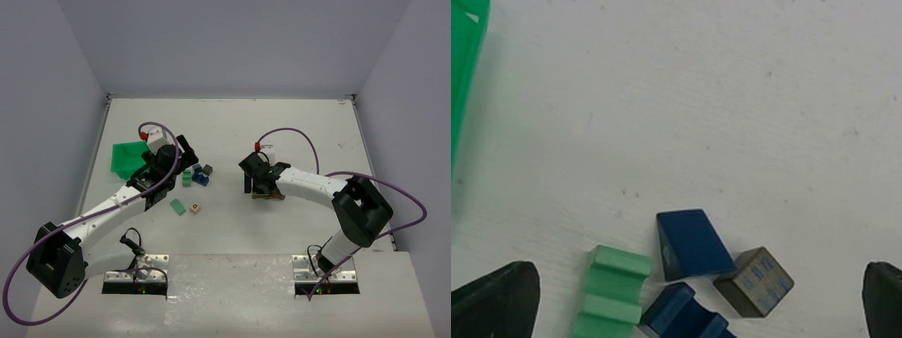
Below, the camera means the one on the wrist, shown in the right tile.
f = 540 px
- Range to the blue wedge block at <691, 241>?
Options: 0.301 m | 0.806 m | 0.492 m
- 0.301 m
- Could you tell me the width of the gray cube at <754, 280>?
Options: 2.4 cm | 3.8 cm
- 3.8 cm
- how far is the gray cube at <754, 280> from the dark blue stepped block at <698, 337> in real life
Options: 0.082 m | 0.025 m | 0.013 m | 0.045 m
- 0.045 m
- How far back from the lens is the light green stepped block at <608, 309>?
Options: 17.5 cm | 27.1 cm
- 27.1 cm
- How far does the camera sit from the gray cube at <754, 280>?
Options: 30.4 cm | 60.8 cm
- 30.4 cm
